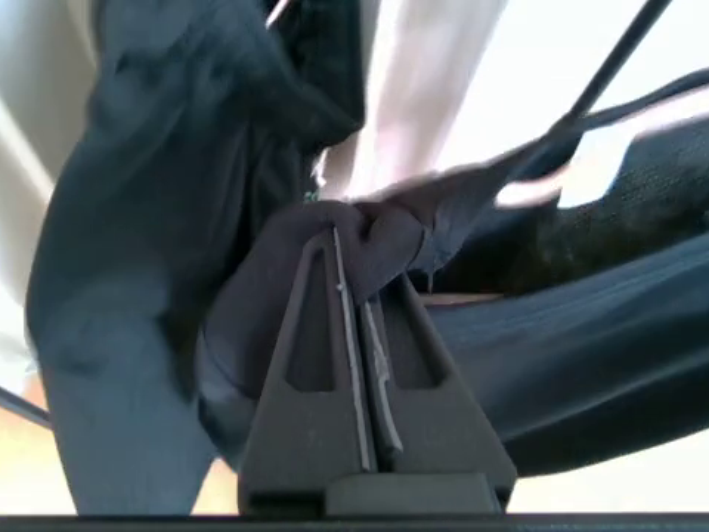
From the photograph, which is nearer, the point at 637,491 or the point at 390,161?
the point at 390,161

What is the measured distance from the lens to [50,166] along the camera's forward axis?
1.804 feet

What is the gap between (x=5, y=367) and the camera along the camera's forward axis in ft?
3.26

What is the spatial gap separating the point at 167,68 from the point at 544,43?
0.62 m

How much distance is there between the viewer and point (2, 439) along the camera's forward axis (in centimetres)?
101.9

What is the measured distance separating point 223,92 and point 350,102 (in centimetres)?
11.8

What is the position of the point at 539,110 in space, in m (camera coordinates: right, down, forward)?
(0.302, -0.257, 0.819)

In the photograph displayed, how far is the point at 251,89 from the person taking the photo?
10.10 inches

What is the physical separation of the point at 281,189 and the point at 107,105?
0.12 metres

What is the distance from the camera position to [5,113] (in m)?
0.47

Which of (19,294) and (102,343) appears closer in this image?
(102,343)

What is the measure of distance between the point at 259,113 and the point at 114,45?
93mm

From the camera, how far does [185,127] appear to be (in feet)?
0.77

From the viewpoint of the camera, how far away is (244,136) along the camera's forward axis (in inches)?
10.48

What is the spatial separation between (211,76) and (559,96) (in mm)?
707

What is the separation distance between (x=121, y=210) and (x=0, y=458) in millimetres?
1144

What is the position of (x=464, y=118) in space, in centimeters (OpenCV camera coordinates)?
(17.2, -23.3, 78.0)

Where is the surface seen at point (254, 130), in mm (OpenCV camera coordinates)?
(-58, -78, 274)

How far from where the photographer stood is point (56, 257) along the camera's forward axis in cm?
19.1

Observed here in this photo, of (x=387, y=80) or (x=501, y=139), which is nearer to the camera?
(x=387, y=80)

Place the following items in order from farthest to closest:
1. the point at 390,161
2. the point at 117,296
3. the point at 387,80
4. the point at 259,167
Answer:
the point at 390,161
the point at 387,80
the point at 259,167
the point at 117,296

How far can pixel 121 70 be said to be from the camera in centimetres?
19.4

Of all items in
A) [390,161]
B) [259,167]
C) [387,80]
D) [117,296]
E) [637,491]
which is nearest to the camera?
[117,296]
